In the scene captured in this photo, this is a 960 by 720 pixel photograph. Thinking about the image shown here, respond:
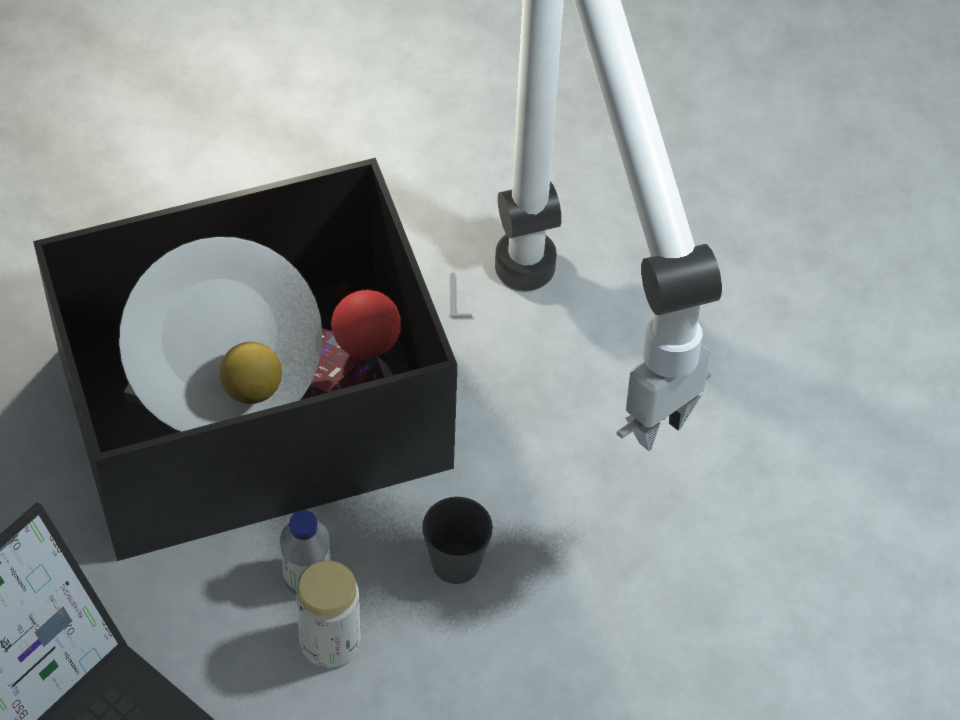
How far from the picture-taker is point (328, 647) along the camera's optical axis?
2.42m

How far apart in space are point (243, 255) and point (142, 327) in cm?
13.7

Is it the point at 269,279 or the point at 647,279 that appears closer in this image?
the point at 647,279

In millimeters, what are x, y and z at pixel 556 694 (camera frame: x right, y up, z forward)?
(84, -366, 2455)

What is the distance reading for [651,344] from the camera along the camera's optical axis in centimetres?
221.7

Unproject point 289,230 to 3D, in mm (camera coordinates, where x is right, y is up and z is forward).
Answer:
(-223, 152, 2628)

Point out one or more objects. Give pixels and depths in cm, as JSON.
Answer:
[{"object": "jar", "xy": [328, 613], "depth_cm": 235.7}, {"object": "bottle", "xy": [302, 546], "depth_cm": 243.1}]

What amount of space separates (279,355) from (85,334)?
28.3 cm

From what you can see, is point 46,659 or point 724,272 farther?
point 724,272

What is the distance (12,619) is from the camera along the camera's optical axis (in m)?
2.34

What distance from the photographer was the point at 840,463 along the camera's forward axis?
262.9cm

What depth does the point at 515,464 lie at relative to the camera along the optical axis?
2616 mm

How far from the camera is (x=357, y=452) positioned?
2508 millimetres

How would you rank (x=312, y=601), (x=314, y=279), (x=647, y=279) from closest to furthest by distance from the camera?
(x=647, y=279) < (x=312, y=601) < (x=314, y=279)

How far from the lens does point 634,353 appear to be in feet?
8.88

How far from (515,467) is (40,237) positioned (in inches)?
26.32

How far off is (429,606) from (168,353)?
1.330 ft

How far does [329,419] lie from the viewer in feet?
7.98
